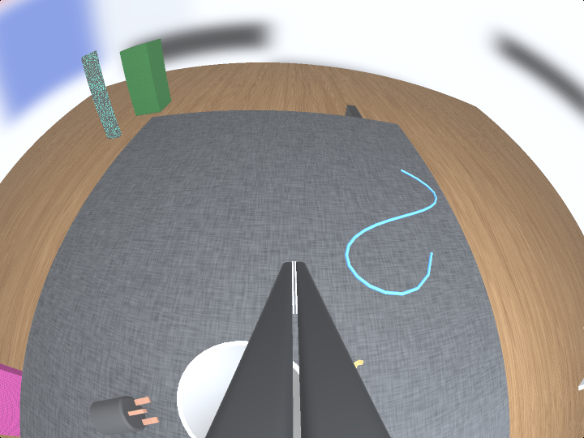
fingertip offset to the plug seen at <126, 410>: Left: 6.0 inches, then down: 5.2 inches, then back: 2.5 inches
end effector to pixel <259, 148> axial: 12.8 inches
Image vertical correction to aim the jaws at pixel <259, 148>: Up
